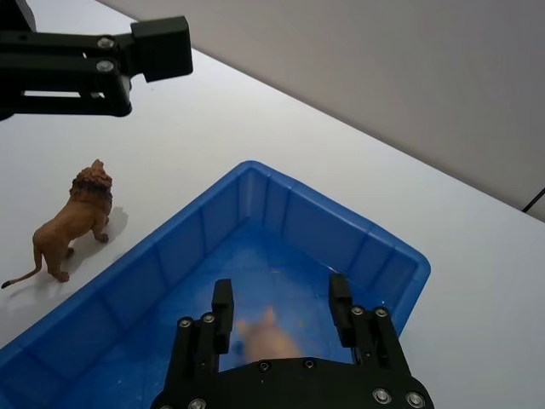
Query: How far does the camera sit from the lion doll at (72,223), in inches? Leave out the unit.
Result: 11.1
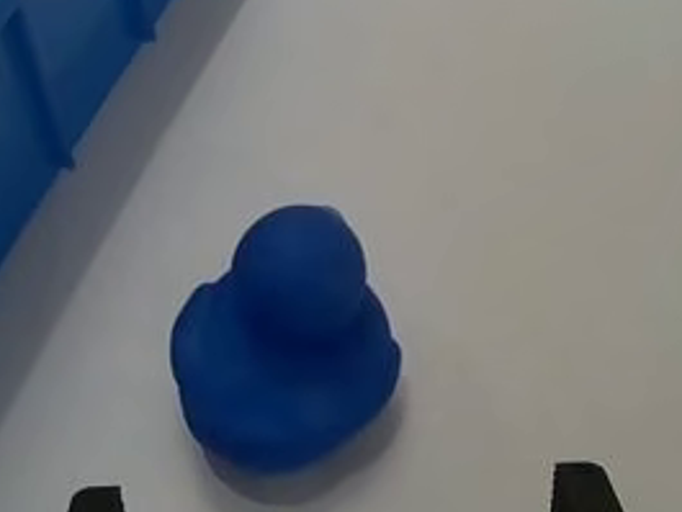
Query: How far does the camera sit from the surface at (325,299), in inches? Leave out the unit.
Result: 7.6
